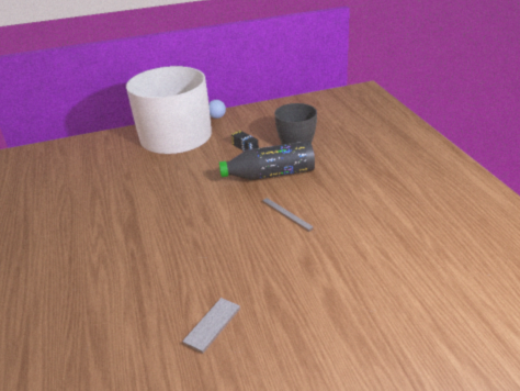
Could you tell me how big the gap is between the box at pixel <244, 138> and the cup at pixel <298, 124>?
about 4 cm
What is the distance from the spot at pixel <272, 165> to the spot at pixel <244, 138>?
about 14 cm
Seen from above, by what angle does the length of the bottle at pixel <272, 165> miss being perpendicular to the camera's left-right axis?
about 82 degrees
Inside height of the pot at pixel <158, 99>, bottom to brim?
about 13 cm
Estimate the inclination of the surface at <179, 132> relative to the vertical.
about 1 degree
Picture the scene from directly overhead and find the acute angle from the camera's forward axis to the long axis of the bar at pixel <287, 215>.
about 38 degrees
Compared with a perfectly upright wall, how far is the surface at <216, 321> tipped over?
about 89 degrees
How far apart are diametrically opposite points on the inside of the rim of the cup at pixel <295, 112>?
about 8 cm
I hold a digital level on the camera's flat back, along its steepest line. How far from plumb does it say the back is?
about 35 degrees
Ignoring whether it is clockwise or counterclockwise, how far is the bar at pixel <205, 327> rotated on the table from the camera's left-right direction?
about 58 degrees
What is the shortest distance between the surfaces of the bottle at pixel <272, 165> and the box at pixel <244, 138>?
about 6 cm
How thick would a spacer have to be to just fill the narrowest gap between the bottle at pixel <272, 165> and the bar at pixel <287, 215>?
about 5 cm
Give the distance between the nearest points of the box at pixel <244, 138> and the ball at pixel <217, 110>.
about 11 cm
